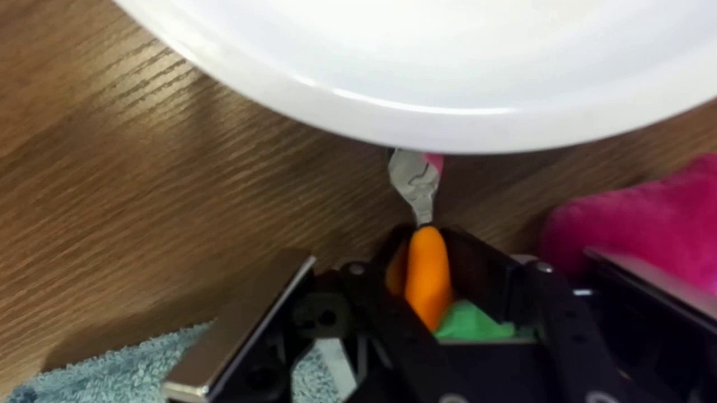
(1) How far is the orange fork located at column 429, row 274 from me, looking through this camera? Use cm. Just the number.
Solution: 13.2
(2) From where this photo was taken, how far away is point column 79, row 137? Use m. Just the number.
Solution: 0.165
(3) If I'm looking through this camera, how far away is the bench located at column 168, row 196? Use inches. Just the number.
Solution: 6.8
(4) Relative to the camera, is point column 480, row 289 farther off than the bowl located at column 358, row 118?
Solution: yes
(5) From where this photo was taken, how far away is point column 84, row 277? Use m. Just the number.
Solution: 0.182
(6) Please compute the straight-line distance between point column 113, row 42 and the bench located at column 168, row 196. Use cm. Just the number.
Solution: 6.2
